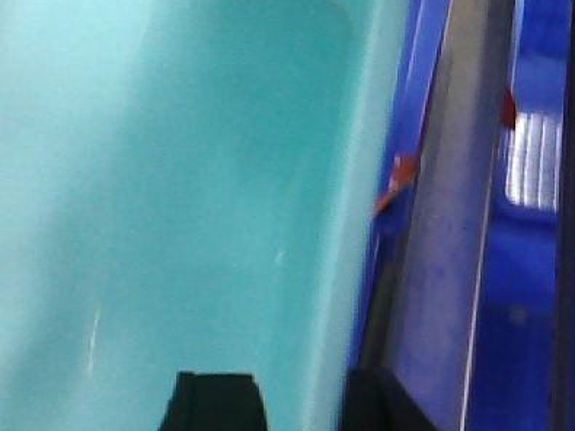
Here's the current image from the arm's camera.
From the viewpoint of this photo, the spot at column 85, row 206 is 0.212 metres away.
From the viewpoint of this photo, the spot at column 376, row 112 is 0.119 metres away.
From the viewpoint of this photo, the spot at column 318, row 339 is 0.104 metres away.
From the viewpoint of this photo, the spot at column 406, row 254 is 0.349 metres away.
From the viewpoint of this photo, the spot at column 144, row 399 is 0.204 metres away.
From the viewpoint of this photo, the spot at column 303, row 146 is 0.214 metres away.
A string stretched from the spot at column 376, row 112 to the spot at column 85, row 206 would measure 0.120 metres.
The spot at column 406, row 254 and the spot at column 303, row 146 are 0.151 metres apart.
